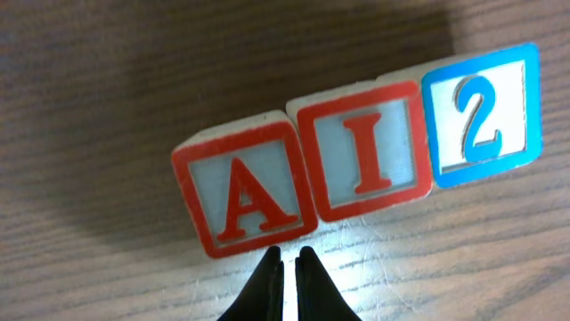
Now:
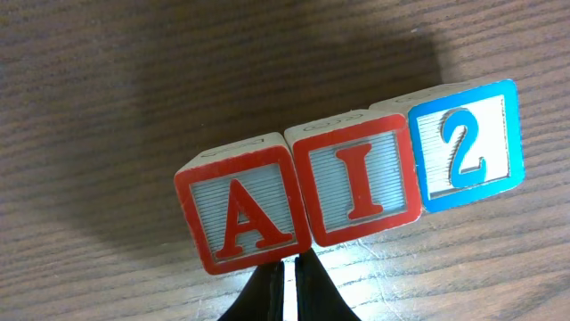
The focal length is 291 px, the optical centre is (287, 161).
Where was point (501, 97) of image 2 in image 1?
[522, 63]
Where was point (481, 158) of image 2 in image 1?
[496, 130]
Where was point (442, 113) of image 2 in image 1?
[457, 80]
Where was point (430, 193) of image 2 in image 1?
[442, 168]
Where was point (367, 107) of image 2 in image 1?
[374, 78]
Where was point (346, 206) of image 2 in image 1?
[353, 180]
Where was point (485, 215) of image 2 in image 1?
[493, 195]
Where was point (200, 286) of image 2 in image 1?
[198, 267]
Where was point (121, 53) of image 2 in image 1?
[111, 18]
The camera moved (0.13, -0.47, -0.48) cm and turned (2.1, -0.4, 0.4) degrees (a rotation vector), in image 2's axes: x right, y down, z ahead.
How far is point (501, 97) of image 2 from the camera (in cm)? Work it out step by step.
Same point in image 1: (522, 63)
Lens distortion: small
Corrected for the turn = (522, 63) rotated by (-2.1, 0.4, -0.4) degrees = (522, 73)
Parallax in y = 73 - 97 = -24 px
Pixels from centre = 73 - 161 = -88 px
Depth = (focal length * move down - pixels from centre * move ahead) / parallax = (291 * (-0.47) - (-88) * (-0.48)) / (-24) = (-136.77 - 42.24) / (-24) = -179.01 / (-24) = 7.5 cm
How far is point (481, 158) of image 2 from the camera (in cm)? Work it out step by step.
Same point in image 1: (496, 130)
Lens distortion: small
Corrected for the turn = (496, 130) rotated by (-2.1, 0.4, -0.4) degrees = (498, 139)
Parallax in y = 139 - 158 = -19 px
Pixels from centre = 139 - 161 = -22 px
Depth = (focal length * move down - pixels from centre * move ahead) / parallax = (291 * (-0.47) - (-22) * (-0.48)) / (-19) = (-136.77 - 10.56) / (-19) = -147.33 / (-19) = 7.8 cm
